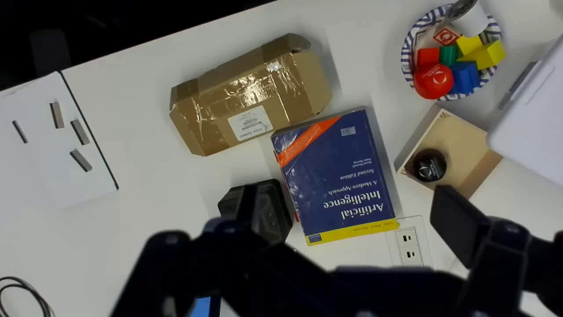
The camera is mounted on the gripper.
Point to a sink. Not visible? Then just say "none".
none
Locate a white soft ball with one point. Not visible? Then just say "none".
none
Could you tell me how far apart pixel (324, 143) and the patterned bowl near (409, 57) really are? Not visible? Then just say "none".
about 8.0 inches
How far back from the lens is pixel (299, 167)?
about 24.4 inches
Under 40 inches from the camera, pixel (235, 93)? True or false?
true
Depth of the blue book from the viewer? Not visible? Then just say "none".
about 24.0 inches
